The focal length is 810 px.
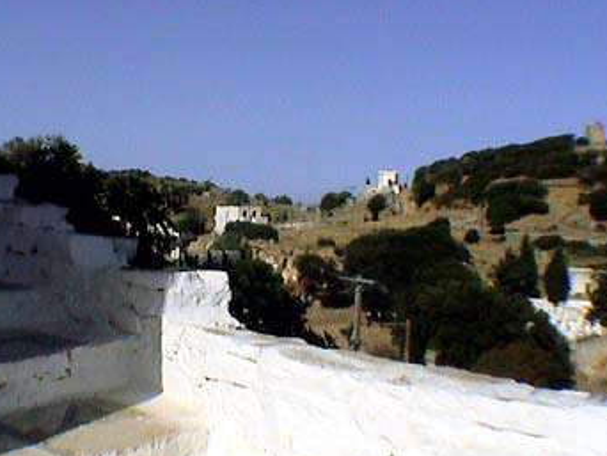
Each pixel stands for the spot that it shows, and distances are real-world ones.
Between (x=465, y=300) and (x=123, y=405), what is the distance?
32.3 meters

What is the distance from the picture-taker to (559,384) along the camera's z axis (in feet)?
90.3

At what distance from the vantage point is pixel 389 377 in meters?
2.57

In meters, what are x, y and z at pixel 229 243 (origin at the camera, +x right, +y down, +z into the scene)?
(-3.74, 0.80, 40.51)

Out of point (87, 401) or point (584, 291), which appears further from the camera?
point (584, 291)

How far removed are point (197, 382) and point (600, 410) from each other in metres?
1.41

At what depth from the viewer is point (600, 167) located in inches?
2779

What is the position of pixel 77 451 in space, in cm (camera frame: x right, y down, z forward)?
(-70, 69, 245)

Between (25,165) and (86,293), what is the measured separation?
5498 millimetres

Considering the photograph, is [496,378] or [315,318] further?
[315,318]

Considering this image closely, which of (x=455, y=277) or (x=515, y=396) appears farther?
(x=455, y=277)

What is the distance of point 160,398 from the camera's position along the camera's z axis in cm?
307

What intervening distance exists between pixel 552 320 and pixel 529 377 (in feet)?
44.0

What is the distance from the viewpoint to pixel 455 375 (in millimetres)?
2681

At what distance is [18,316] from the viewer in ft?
10.7

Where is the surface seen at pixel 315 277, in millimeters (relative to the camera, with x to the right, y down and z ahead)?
(546, 2639, 43687)

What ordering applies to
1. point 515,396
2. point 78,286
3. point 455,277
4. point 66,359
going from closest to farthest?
point 515,396 < point 66,359 < point 78,286 < point 455,277

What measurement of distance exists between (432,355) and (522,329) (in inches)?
156

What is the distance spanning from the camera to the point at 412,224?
63.6 metres

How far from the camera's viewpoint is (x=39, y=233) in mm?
3597

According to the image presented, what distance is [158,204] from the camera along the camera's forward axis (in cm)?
910

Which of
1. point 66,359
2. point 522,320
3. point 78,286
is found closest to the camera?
point 66,359

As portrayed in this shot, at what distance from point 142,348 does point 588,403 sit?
1.66m
